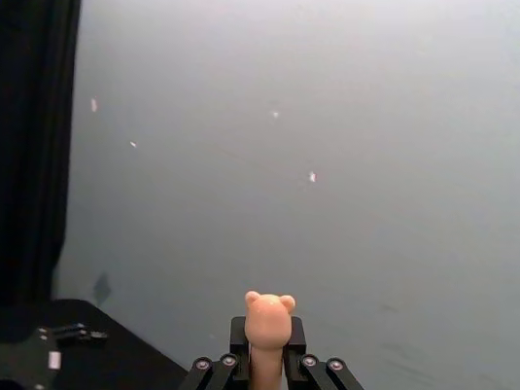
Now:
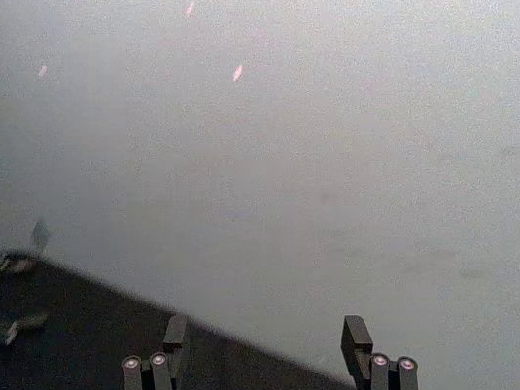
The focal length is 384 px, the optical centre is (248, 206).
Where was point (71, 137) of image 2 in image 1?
[147, 206]
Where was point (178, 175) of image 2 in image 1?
[242, 259]
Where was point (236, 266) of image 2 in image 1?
hidden
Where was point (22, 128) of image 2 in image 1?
[105, 190]
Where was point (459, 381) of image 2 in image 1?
out of view
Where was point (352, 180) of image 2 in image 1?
[417, 296]
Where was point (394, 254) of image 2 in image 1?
[456, 381]
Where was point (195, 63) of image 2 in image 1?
[273, 161]
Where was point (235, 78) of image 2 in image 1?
[311, 179]
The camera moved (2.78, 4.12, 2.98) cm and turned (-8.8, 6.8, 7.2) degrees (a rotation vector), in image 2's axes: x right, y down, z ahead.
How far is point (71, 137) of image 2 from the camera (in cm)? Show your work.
Same point in image 1: (147, 206)
Lens distortion: small
With the camera's turn undone = (147, 206) rotated by (8.8, -6.8, -7.2) degrees = (92, 162)
Parallax in y = 162 - 137 = 25 px
Pixels from centre = 162 - 206 = -44 px
Depth = (focal length · move down - pixels from centre · move ahead) / parallax = (384 · 4.12 - (-44) · 2.98) / 25 = (1582.08 - (-131.12)) / 25 = 1713.2 / 25 = 68.5 cm
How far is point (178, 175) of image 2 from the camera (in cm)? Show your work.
Same point in image 1: (242, 259)
Lens distortion: small
With the camera's turn undone = (242, 259) rotated by (8.8, -6.8, -7.2) degrees = (199, 203)
Parallax in y = 203 - 175 = 28 px
Pixels from centre = 203 - 206 = -3 px
Depth = (focal length · move down - pixels from centre · move ahead) / parallax = (384 · 4.12 - (-3) · 2.98) / 28 = (1582.08 - (-8.94)) / 28 = 1591.02 / 28 = 56.8 cm
